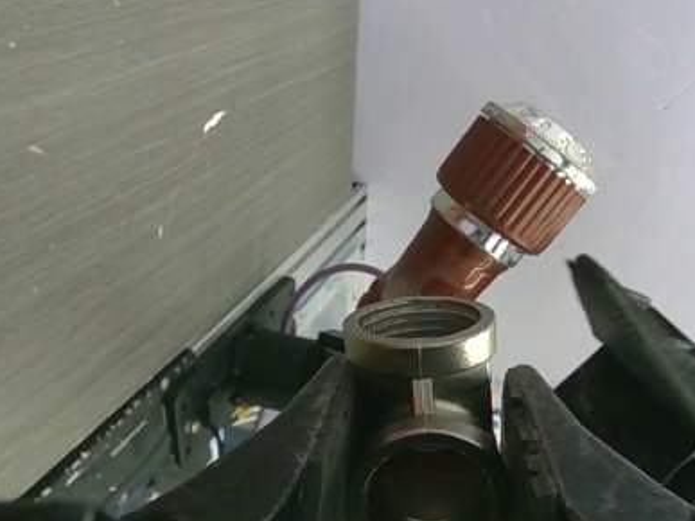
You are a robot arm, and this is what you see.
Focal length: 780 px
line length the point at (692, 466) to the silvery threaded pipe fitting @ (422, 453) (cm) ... 17.5
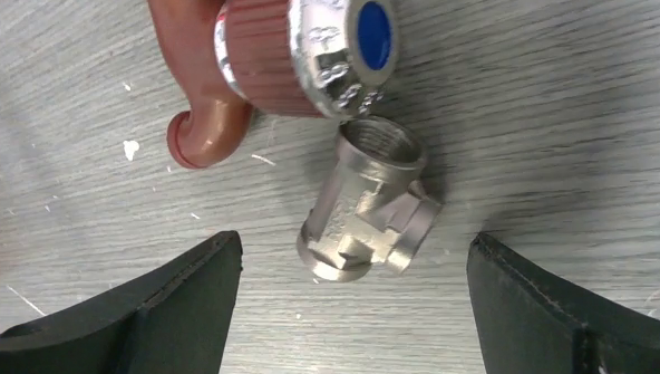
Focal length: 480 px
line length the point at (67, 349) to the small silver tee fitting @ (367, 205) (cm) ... 8.2
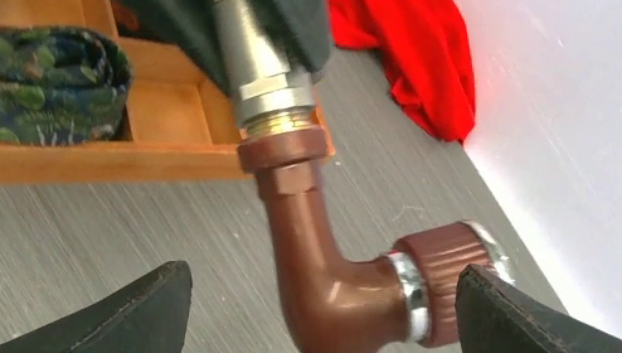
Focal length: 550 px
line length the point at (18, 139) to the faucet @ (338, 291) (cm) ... 24.6
